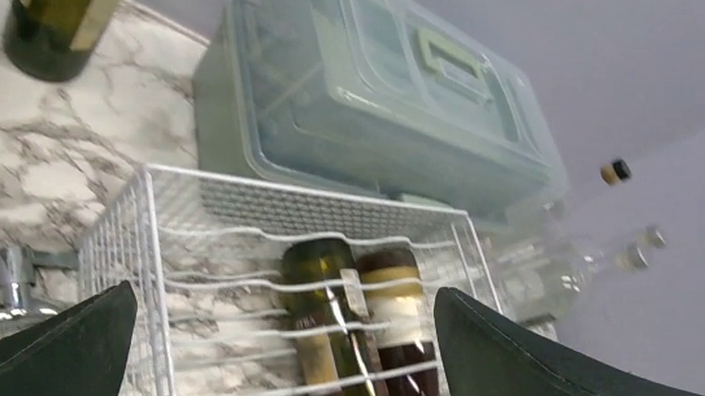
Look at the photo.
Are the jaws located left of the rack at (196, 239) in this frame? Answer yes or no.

no

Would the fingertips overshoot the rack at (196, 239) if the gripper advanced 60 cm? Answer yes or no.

yes

